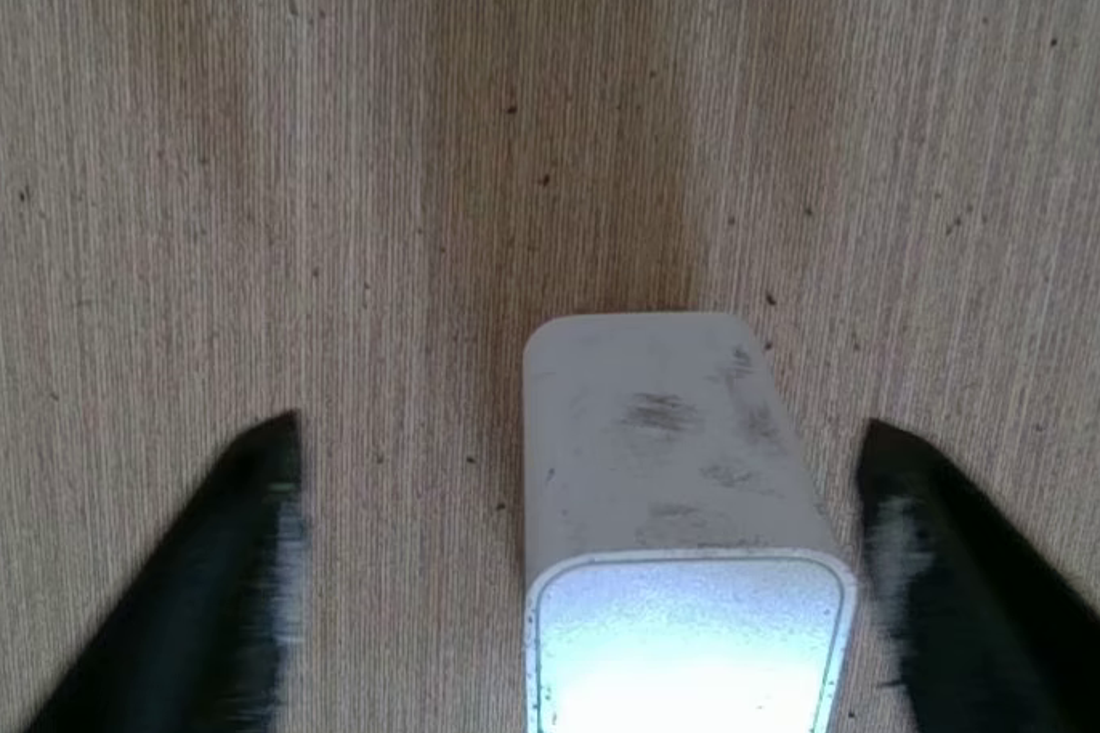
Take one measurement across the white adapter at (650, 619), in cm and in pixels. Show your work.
Physical size ~ 2.5 cm
Endpoints: (526, 621), (850, 618)
Size in the image = sqrt((850 - 526)**2 + (621 - 618)**2) = 324 px
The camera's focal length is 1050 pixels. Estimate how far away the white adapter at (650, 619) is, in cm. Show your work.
Distance from the camera = focal length * physical size / size in the image = 1050 * 2.5 / 324 = 8.1 cm
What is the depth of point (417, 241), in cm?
13.5
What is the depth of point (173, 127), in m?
0.130
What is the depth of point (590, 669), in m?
0.084
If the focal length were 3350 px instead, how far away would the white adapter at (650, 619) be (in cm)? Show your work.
Distance from the camera = focal length * physical size / size in the image = 3350 * 2.5 / 324 = 25.8 cm
